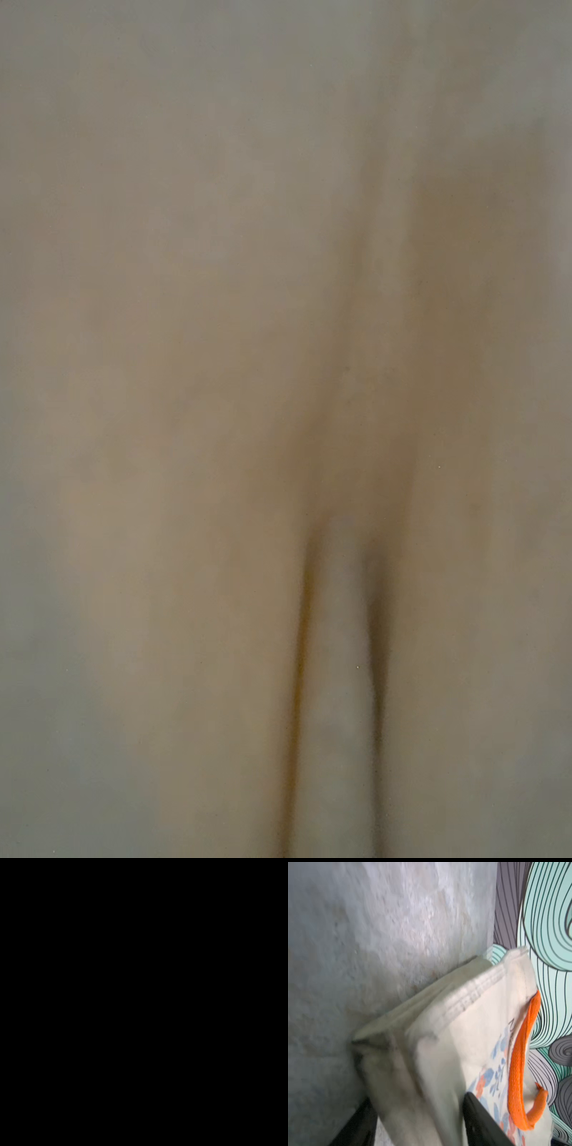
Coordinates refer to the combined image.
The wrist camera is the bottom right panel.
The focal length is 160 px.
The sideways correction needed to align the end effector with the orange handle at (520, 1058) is 10 centimetres right.
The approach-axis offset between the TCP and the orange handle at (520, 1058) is 6 centimetres.
